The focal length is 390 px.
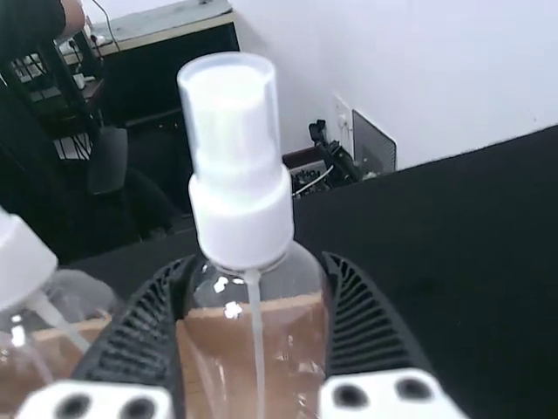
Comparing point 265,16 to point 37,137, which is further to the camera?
point 265,16

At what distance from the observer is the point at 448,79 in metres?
0.60

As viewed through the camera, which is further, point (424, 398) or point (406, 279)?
point (406, 279)

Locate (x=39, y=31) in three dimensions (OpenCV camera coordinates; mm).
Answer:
(-372, -274, 629)

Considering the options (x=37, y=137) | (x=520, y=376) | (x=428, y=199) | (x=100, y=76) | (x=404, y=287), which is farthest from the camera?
(x=100, y=76)

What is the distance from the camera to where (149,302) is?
0.344 feet

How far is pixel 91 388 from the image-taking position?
7.8 cm

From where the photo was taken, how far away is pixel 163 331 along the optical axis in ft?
0.32

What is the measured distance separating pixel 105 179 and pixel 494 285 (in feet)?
2.15

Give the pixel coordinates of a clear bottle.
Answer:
(236, 175)

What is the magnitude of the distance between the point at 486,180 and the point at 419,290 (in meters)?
0.11

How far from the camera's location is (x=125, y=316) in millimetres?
99

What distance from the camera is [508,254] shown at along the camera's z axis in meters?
0.22

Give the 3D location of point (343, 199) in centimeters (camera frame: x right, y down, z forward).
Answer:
(5.1, -0.4, 29.2)

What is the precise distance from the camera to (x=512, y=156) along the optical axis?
0.28 meters

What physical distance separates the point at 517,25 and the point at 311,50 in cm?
73.6

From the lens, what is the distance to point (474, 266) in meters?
0.22

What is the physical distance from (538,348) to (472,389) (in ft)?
0.12
